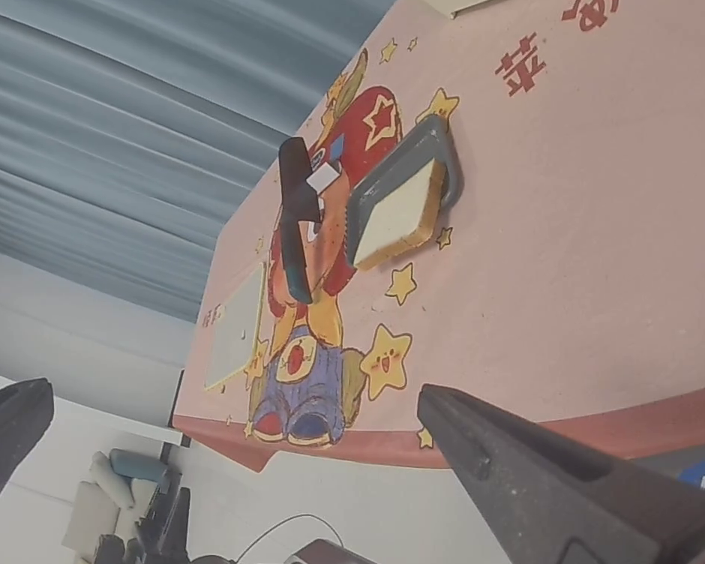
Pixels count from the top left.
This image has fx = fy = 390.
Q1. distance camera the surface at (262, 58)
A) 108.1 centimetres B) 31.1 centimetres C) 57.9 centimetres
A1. A)

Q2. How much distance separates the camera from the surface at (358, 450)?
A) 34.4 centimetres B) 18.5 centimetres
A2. A)

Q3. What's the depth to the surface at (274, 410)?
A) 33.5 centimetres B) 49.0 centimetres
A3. B)

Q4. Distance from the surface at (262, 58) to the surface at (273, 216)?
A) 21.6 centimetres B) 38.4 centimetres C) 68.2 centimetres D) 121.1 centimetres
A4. C)

